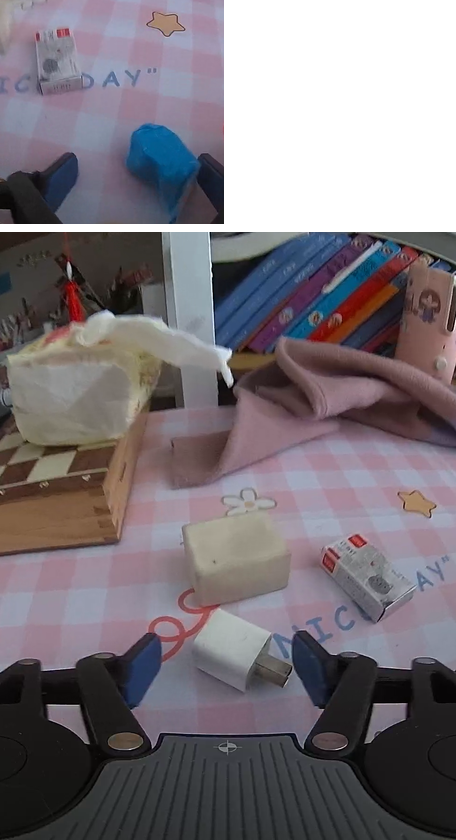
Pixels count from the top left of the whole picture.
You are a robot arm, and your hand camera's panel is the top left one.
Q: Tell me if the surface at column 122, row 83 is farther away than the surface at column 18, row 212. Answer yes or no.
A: Yes
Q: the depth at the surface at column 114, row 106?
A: Approximately 19.6 centimeters
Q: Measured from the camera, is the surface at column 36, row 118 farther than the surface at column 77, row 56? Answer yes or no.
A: No
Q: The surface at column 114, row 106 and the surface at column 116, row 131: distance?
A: Approximately 2.0 centimeters
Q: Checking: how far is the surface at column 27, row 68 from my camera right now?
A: Approximately 21.0 centimeters
